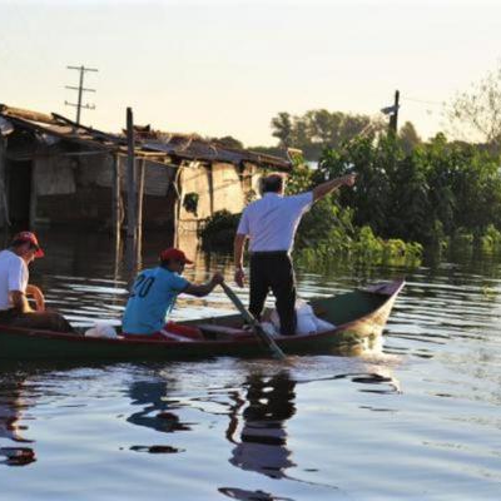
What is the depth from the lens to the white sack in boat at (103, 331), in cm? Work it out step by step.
Edges: (84, 333), (118, 335)
Physical size parallel to the image plane ≈ 35.6 cm
Size in the image = √((118 − 84)² + (335 − 333)²) = 34 px
Focal length ≈ 1200 px
Depth = focal length × physical size ÷ size in the image = 1200 × 35.6 ÷ 34 = 1256.5 cm
